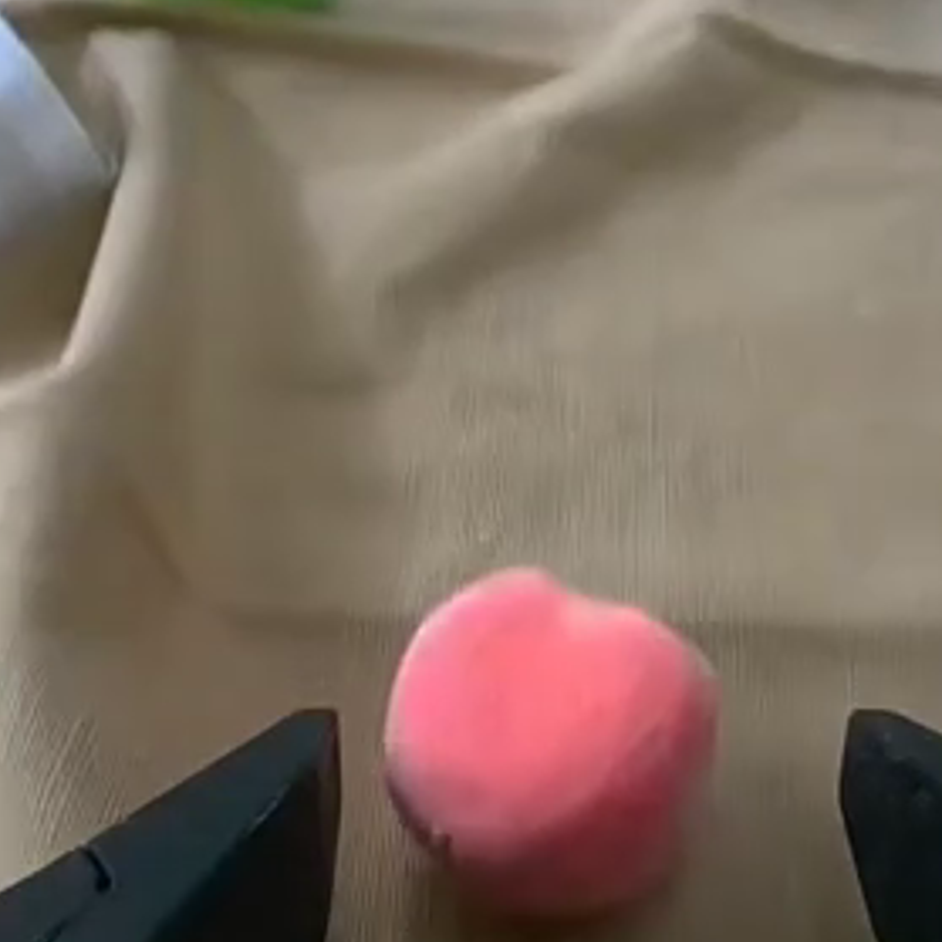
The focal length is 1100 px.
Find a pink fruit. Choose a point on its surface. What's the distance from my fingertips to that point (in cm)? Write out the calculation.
Where the fingertips would meet: at (615, 768), depth ≈ 11.0 cm
Pink fruit: at (548, 744), depth ≈ 9.6 cm
Forward = object depth - fingertip depth = 9.6 - 11.0 = -1.4 cm
Right of the fingertips ≈ -0.7 cm
Down from the fingertips ≈ -0.4 cm
Total distance = √(forward² + right² + down²) = √((-1.4)² + (-0.7)² + (-0.4)²) = 1.6 cm
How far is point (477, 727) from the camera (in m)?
0.098
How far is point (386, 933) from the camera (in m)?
0.110
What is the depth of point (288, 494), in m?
0.138
